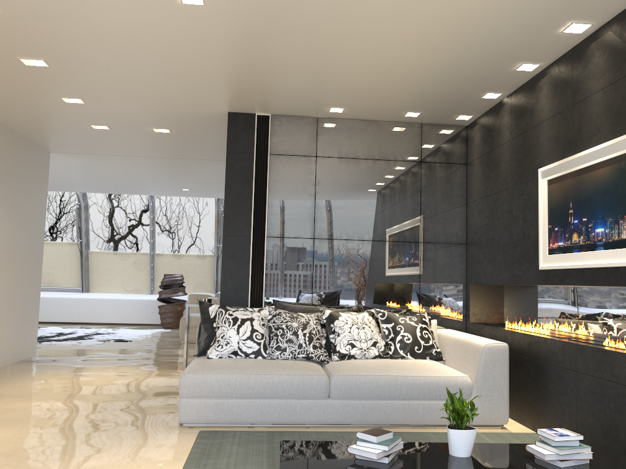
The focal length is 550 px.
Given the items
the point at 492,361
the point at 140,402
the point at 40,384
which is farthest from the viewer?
the point at 40,384

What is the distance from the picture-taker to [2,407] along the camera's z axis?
4.64 meters

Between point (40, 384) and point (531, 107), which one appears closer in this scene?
point (531, 107)

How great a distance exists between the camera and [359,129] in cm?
594

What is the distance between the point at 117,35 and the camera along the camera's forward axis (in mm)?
4041

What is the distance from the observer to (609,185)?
11.6 feet

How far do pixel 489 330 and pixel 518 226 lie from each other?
112 cm

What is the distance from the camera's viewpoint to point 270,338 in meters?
5.10

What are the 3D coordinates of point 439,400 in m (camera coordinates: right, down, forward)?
(1.01, 1.32, 4.38)

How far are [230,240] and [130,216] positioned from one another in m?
8.18

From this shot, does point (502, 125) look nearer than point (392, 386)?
No

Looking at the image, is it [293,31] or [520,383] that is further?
[520,383]

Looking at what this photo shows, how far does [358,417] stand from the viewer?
430 centimetres

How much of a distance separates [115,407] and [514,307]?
392 centimetres

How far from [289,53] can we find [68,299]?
1049cm

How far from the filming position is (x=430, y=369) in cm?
453

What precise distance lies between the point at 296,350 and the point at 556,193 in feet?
8.05

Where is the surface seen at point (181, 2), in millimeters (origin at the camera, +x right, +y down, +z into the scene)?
(-846, -1490, 3528)

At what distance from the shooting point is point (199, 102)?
18.2 ft

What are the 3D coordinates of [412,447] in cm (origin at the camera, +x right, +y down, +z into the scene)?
(58, 124, 319)

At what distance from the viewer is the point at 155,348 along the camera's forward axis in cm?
887

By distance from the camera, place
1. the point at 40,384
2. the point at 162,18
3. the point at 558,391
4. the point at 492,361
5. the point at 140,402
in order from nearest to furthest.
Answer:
1. the point at 162,18
2. the point at 558,391
3. the point at 492,361
4. the point at 140,402
5. the point at 40,384

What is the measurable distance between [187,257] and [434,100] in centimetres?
928
